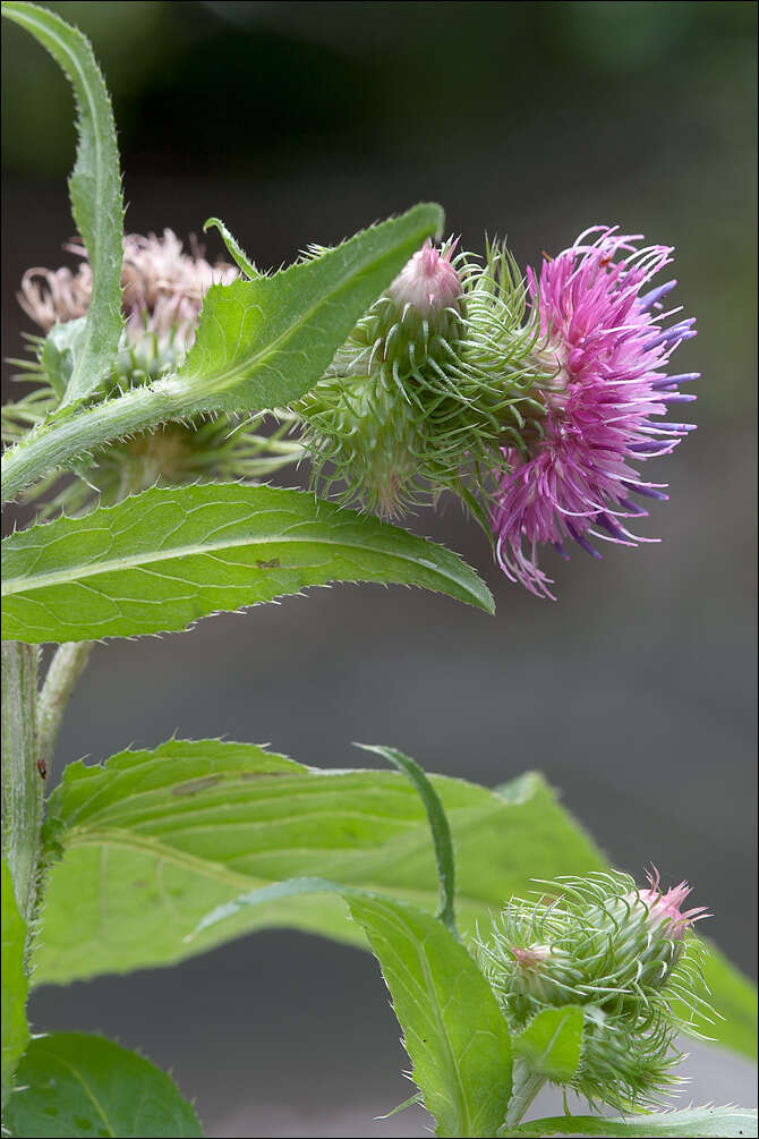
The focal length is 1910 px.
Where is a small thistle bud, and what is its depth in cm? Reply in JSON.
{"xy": [603, 976], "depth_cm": 11.8}
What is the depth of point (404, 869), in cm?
16.0
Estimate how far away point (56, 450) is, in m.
0.124
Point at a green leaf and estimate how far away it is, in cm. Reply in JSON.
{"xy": [261, 841], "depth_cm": 15.2}
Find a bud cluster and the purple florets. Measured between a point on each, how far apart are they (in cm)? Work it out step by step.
Bud cluster: at (427, 383), depth ≈ 12.4 cm
Purple florets: at (593, 401), depth ≈ 12.8 cm
Difference across the image ≈ 1.1 cm
Depth difference = 12.8 - 12.4 = 0.4 cm
Total distance = sqrt(difference across the image^2 + depth difference^2) = sqrt(1.1^2 + 0.4^2) = 1.2 cm
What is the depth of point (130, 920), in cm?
16.5
